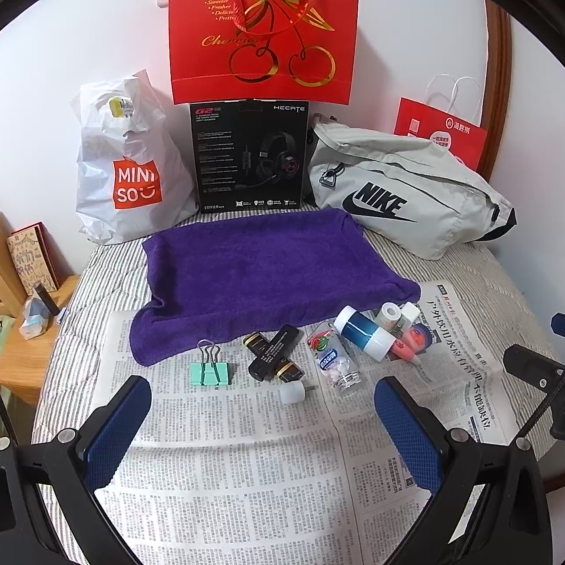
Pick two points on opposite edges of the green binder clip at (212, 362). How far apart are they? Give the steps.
Physical span: about 3.5 cm
Edge pixels: (193, 362), (225, 362)
Apparent span = 225 - 193 = 32 px
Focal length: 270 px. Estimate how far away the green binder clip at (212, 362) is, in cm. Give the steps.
Distance from the camera = focal length * physical span / apparent span = 270 * 3.5 / 32 = 29.5 cm
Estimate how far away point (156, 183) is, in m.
0.38
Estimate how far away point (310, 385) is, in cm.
28.3
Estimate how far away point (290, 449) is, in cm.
22.7
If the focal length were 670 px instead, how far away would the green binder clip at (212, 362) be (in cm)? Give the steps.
Distance from the camera = focal length * physical span / apparent span = 670 * 3.5 / 32 = 73.3 cm
